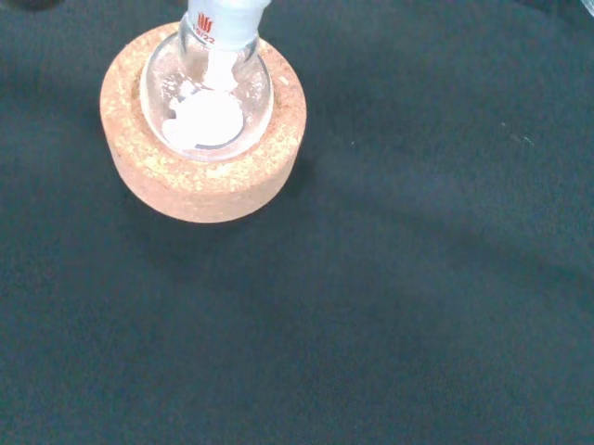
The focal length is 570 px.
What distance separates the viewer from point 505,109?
0.284 m

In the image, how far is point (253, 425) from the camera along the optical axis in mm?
209

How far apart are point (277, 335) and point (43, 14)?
177mm

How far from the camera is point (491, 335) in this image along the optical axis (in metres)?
0.239

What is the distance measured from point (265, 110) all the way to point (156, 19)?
89 mm

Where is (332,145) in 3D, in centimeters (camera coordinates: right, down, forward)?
(1.5, -3.6, 25.9)

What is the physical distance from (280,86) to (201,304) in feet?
0.303

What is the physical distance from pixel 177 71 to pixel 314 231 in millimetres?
85

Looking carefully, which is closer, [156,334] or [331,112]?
[156,334]

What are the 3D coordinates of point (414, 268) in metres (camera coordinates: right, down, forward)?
(0.049, 0.019, 0.244)

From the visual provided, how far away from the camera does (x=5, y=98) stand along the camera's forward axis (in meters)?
0.238

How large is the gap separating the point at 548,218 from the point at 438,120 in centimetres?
6.9

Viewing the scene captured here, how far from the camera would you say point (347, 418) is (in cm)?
21.6

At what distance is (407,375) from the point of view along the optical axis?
22.6 cm

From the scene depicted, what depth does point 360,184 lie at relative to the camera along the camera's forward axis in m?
0.254

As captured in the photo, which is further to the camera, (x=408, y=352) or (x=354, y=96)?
(x=354, y=96)

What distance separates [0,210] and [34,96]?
0.053 meters

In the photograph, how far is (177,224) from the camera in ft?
0.759

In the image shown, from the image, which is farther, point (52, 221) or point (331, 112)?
point (331, 112)

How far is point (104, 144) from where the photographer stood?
0.782 feet

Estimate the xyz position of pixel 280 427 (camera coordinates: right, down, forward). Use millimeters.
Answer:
(-7, 76, 210)

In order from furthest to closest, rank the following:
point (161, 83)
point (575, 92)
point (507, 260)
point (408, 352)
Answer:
point (575, 92) → point (507, 260) → point (408, 352) → point (161, 83)

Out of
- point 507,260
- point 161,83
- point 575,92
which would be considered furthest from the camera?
point 575,92
